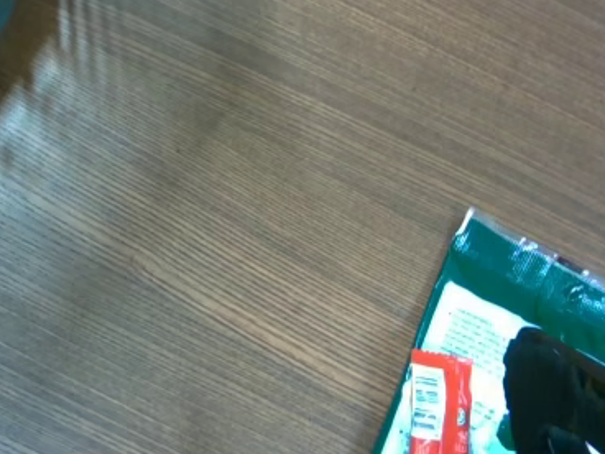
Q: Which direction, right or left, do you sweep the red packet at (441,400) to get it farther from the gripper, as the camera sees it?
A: right
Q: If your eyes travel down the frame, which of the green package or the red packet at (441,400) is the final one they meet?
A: the red packet
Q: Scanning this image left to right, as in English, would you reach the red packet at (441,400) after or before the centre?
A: after
